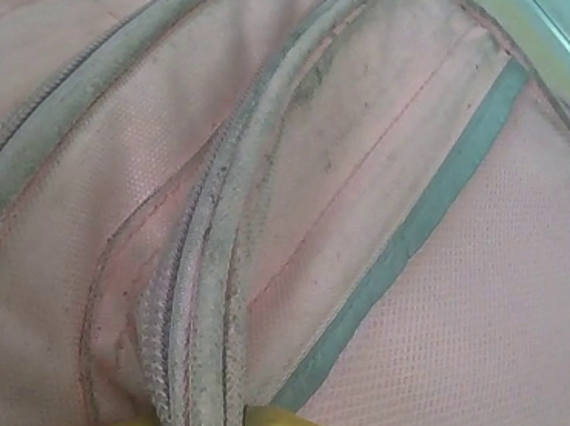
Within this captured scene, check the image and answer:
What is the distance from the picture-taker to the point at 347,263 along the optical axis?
14.9 centimetres

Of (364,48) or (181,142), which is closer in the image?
(181,142)

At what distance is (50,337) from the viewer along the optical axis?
109 millimetres

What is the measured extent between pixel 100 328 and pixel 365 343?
2.58 inches

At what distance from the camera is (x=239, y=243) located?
100 millimetres

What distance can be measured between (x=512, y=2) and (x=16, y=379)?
42.0 centimetres

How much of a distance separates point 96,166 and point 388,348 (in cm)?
8.3

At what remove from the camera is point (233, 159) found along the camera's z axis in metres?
0.110

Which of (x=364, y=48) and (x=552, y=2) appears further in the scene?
(x=552, y=2)

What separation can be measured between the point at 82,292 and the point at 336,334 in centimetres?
5.9

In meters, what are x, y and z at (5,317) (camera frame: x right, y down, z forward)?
(-0.051, 0.019, 0.104)

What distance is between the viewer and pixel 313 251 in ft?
0.472

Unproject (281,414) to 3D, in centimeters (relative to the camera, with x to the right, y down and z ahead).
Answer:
(-0.1, 2.9, 8.8)

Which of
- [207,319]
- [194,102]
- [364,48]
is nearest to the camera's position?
[207,319]

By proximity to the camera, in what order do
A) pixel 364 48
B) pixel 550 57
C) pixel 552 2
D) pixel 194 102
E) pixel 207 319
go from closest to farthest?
pixel 207 319
pixel 194 102
pixel 364 48
pixel 550 57
pixel 552 2

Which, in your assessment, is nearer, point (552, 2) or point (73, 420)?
point (73, 420)

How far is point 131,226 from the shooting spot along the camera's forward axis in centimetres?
12.0

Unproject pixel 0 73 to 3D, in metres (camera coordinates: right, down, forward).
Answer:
(-0.065, -0.032, 0.132)

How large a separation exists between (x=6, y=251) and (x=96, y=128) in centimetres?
3.1

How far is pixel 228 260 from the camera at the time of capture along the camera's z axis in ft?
0.313

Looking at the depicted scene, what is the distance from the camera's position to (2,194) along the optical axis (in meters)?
0.103

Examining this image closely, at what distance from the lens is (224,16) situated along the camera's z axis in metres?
0.152
